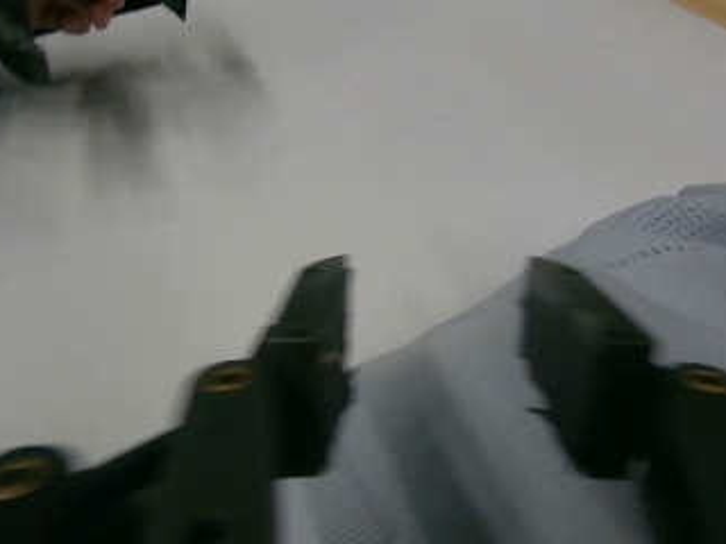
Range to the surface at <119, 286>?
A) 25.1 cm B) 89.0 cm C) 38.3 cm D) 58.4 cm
A

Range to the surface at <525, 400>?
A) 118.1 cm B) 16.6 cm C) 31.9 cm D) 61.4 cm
B

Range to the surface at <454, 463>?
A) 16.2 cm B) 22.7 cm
A

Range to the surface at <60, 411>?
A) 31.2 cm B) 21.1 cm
B

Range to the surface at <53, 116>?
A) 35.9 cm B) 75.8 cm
A

